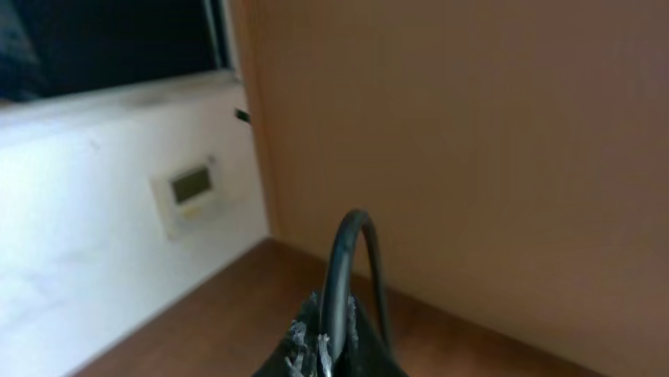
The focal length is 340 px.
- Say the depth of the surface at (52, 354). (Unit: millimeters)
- About 505 millimeters.
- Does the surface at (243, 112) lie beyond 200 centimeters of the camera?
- No.
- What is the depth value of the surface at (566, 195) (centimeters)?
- About 44.5 centimeters.
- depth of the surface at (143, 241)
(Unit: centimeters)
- About 58.5 centimeters.
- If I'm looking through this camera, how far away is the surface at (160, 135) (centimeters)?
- About 56.7 centimeters.
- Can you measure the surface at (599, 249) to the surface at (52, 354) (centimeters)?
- About 79.6 centimeters.
